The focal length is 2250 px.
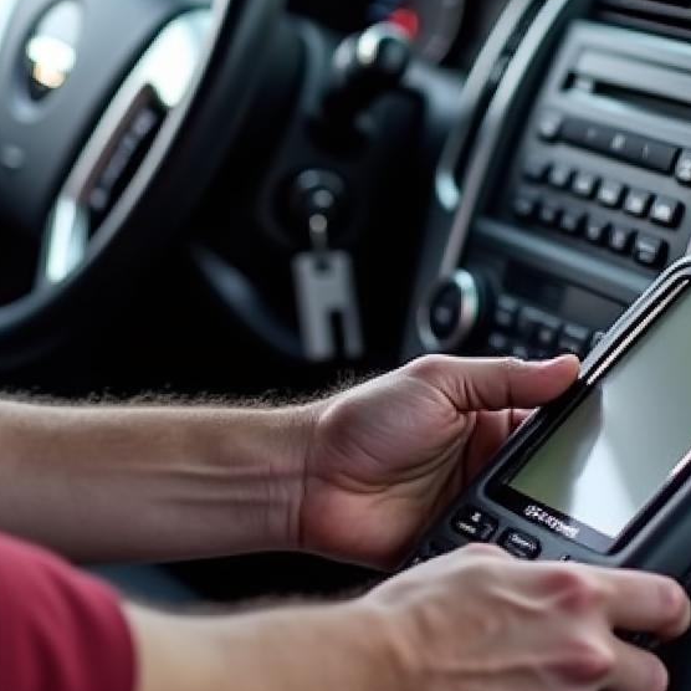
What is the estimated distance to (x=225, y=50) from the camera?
1746mm

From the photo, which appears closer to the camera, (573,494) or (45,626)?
(45,626)

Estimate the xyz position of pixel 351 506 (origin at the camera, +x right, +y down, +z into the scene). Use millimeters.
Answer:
(3, 93, 1305)

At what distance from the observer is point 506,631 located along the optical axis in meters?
1.03

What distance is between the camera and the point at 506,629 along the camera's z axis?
1.03 metres

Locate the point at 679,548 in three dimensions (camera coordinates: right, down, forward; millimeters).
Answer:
(160, 98, 1088)

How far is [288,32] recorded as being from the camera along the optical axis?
2026 mm

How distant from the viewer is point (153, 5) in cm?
196

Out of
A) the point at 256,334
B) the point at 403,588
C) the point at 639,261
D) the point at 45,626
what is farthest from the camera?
the point at 256,334

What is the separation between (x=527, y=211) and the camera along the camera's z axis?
175 centimetres

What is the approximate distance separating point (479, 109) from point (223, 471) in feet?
2.02

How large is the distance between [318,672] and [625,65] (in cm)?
84

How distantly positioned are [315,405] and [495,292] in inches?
17.2

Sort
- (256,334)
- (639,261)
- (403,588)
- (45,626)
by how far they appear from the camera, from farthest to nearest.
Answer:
(256,334) > (639,261) > (403,588) > (45,626)

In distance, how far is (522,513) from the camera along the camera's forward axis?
1195mm

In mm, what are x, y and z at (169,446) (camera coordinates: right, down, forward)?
(-104, 60, 1326)

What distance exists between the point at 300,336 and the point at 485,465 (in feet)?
2.52

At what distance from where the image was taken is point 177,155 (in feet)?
5.73

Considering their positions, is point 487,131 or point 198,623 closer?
point 198,623

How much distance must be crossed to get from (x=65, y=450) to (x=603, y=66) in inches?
24.2

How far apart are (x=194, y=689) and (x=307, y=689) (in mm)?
59

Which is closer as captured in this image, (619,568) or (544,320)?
(619,568)

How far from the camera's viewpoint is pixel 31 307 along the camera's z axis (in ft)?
6.08
